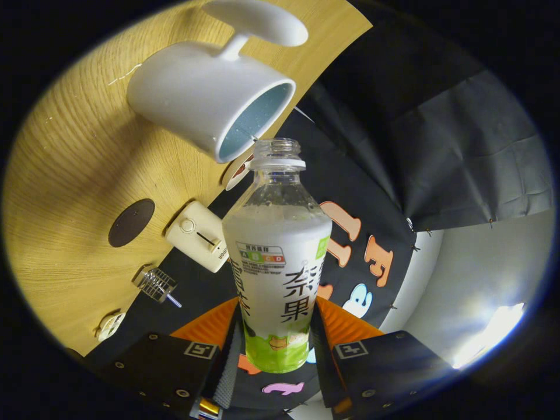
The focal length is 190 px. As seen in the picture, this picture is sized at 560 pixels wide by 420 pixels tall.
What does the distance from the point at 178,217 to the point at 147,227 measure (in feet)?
0.332

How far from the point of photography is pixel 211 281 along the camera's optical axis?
0.603 m

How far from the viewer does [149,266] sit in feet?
1.290

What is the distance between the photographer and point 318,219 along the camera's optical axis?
8.5 centimetres

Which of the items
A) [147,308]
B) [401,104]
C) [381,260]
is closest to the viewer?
[147,308]

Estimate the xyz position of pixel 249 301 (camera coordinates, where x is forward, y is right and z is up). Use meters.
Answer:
(0.095, -0.017, -0.059)

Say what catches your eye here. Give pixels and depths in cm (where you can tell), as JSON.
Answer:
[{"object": "white cup", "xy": [206, 96]}, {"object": "wooden table", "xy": [69, 175]}, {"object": "uncapped clear bottle", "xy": [278, 256]}, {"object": "dark round coaster", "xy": [131, 222], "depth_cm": 22.3}]

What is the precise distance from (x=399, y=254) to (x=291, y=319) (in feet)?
4.682

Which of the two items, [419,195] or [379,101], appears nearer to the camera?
[379,101]

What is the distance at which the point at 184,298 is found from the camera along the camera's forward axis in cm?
54.5

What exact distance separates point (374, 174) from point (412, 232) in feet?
2.563

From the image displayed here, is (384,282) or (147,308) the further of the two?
(384,282)

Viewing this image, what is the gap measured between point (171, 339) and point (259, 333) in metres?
0.059

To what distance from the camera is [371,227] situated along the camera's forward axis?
1056 mm

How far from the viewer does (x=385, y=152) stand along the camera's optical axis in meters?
0.925

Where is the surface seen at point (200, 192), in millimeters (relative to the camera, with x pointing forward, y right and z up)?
(441, -195, 52)

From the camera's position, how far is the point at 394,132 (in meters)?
0.789

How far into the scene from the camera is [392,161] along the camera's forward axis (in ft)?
3.131
